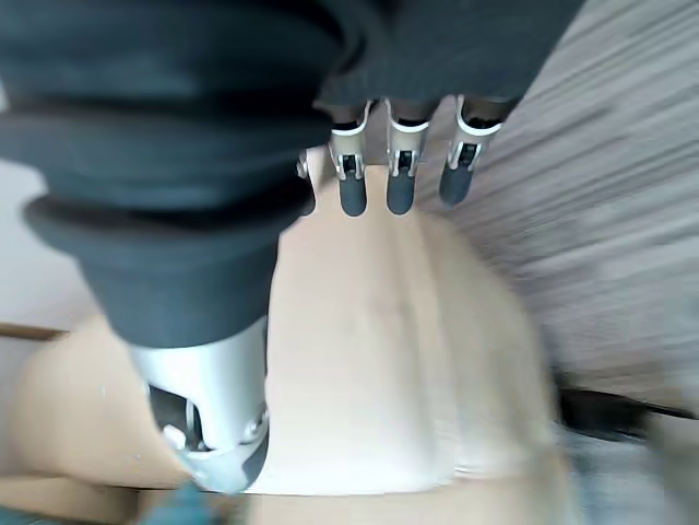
Now determine: the spot at (299, 148) or the spot at (664, 233), which is farther from the camera?
=> The spot at (664, 233).
Okay, the spot at (213, 330) versus the spot at (348, 158): which one's closer to the camera?
=> The spot at (213, 330).
How far from the camera would you say the spot at (482, 138) is? Measure in centimetres. A rough figure will do. Spell it out.
=> Fourteen centimetres.
Camera distance of the spot at (84, 163)? Measure in centimetres. A rough figure will do. Spell it out.
=> Four centimetres.
